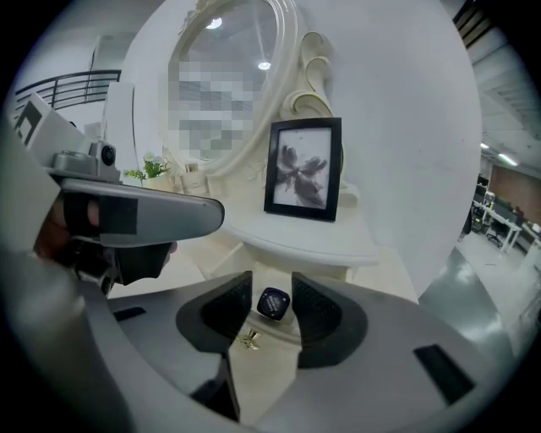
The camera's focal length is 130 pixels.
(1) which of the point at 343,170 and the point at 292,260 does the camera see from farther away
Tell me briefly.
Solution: It would be the point at 343,170.
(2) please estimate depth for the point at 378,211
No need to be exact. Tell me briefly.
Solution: Its depth is about 210 millimeters.
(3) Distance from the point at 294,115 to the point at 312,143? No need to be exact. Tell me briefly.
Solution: About 69 millimeters, straight-line.
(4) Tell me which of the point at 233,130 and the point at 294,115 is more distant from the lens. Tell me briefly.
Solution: The point at 233,130.
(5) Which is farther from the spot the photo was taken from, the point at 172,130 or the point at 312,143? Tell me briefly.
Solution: Probably the point at 172,130.
